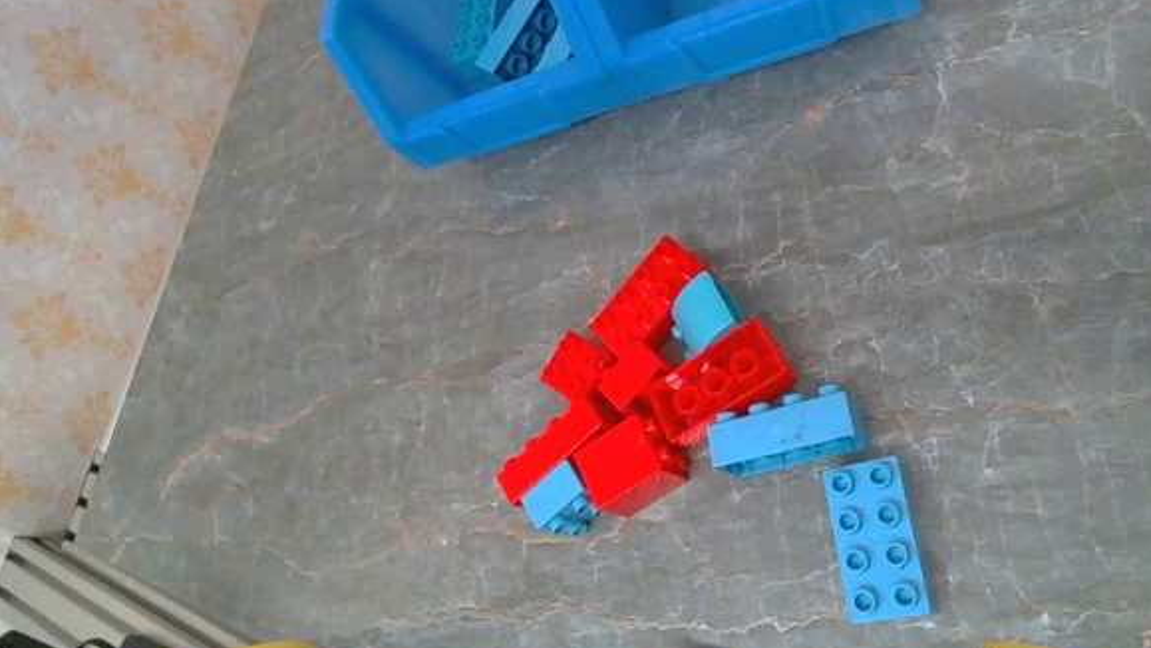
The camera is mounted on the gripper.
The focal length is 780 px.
the light-blue studded plastic brick @ (869, 509) width estimate: 3.2 centimeters.
the light-blue studded plastic brick @ (869, 509) size along longest axis: 6.3 centimeters.
estimated 3D distance, the light-blue studded plastic brick @ (869, 509) to the eight-stud light blue brick @ (804, 430): 4.2 centimeters.
